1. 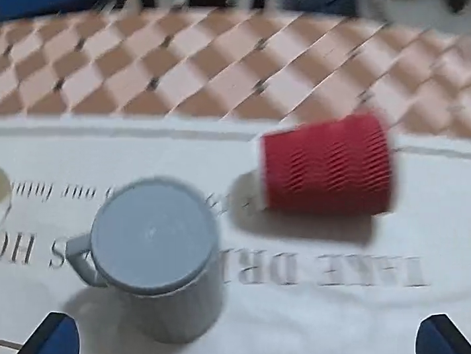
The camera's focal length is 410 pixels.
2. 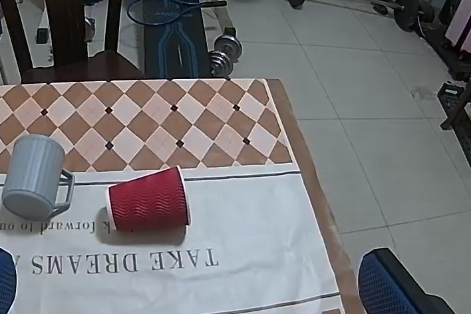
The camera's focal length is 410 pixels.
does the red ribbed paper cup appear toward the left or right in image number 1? right
